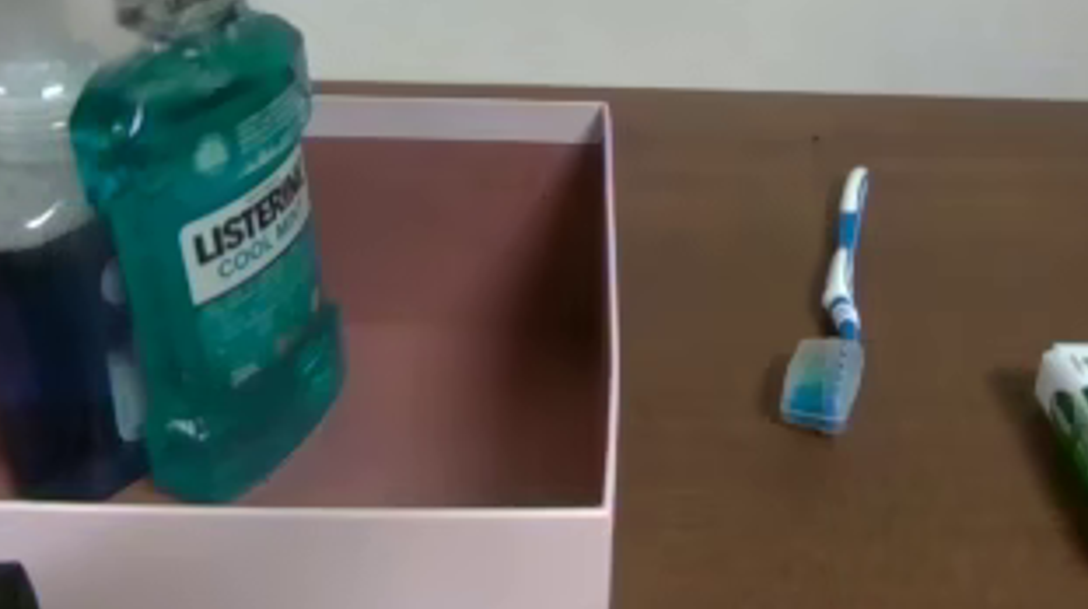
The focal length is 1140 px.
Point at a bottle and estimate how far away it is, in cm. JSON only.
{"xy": [194, 110], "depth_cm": 28.4}
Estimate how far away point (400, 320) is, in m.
0.421
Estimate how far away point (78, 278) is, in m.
0.302
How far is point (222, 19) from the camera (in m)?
0.294
